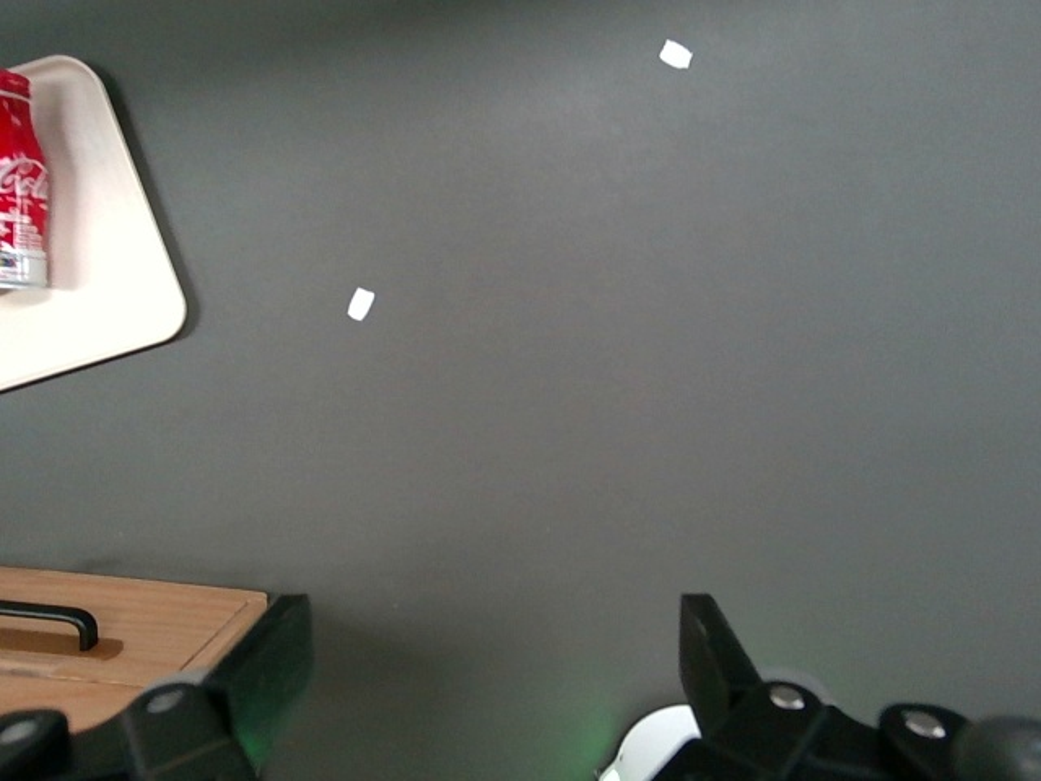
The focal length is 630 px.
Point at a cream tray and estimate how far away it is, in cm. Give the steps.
Pixel: (98, 277)
Edge pixels: (92, 72), (92, 362)
Apparent size = 362 - 72 = 290 px
True size ≈ 26.8 cm
Depth = focal length · true size / apparent size = 630 · 26.8 / 290 = 58.2 cm
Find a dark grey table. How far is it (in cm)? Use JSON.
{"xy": [651, 409], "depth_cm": 62.8}
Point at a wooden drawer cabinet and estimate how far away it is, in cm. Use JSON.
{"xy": [148, 610], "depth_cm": 59.2}
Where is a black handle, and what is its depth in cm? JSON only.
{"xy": [87, 625], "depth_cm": 52.3}
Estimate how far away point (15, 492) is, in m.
0.627
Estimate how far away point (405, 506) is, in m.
0.637
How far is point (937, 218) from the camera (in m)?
0.610
